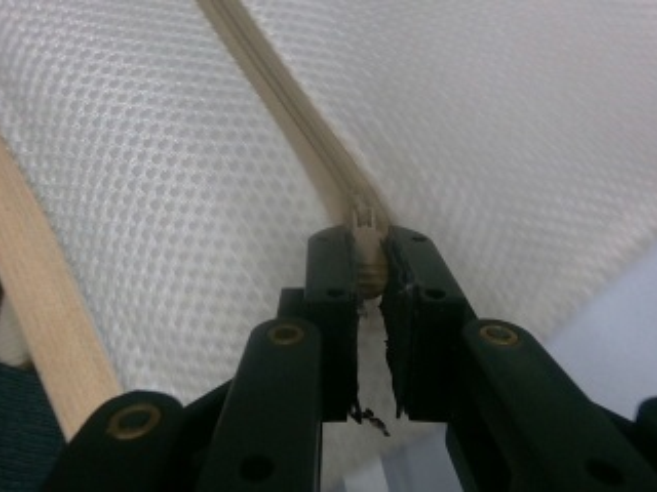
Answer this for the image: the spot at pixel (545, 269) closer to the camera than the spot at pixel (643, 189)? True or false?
true
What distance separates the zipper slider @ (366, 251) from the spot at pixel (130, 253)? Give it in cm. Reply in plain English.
My estimate is 6.1 cm.
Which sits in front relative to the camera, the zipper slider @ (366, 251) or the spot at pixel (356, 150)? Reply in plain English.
The nearer one is the zipper slider @ (366, 251).
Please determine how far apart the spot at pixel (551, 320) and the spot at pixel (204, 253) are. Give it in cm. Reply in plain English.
Looks like 8.9 cm.
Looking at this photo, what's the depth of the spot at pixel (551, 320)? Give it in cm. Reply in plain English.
That's 11.4 cm.
